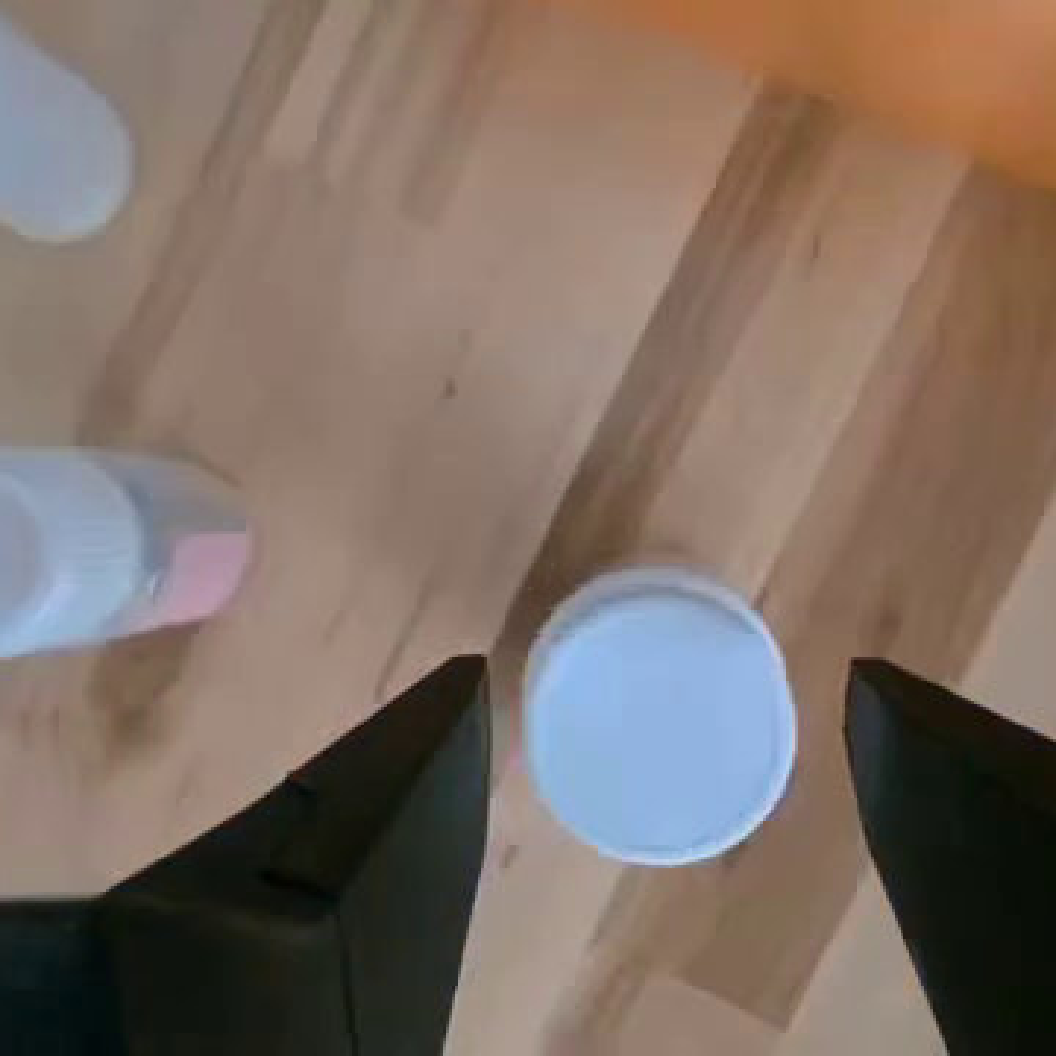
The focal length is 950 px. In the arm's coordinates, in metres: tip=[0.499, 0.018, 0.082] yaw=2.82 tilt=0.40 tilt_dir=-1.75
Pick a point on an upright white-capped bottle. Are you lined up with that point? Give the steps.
Upright white-capped bottle: at (658, 714)
Going straight down, the gripper lands at: (676, 678)
Gap right in the image ≈ -0.002 m
Gap up in the image ≈ -0.005 m
Image right, in the arm's axes = (cos(yaw), sin(yaw)) = (cos(2.82), sin(2.82)) = (-0.949, 0.316)
Image up, in the arm's axes = (-sin(yaw), cos(yaw)) = (-0.316, -0.949)
Move = gap right × image right + gap up × image up = -0.002 × (-0.949, 0.316) + (-0.005) × (-0.316, -0.949) = (0.003, 0.004) m
Target = tip + move = (0.499, 0.018) + (0.003, 0.004) = (0.502, 0.022) m
Distance to move = √(0.003² + 0.004²) = 0.005 m
Lined up (within 0.02 m)? 0.005 < 0.02, so yes
